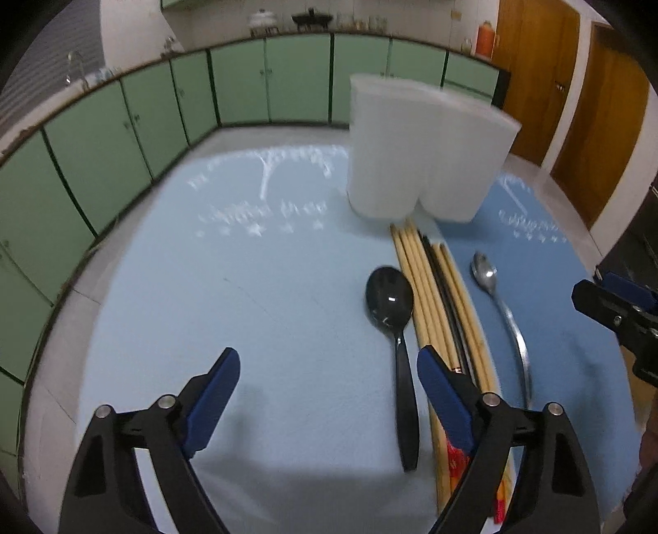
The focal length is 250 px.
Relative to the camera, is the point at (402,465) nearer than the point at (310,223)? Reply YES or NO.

YES

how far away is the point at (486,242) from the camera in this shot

The scene depth at the point at (486,242) is 22.0 centimetres.

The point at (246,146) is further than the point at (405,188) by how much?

Taking the point at (405,188) as the reference, the point at (246,146) is farther away by 124.1 centimetres.

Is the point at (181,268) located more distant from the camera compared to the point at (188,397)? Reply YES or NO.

YES

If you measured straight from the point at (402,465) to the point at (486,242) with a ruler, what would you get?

The distance from the point at (402,465) to the point at (486,242) is 21.7 centimetres.

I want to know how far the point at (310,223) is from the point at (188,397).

Measured point to point, the point at (310,223) and the point at (188,397) are 18.0 centimetres apart.

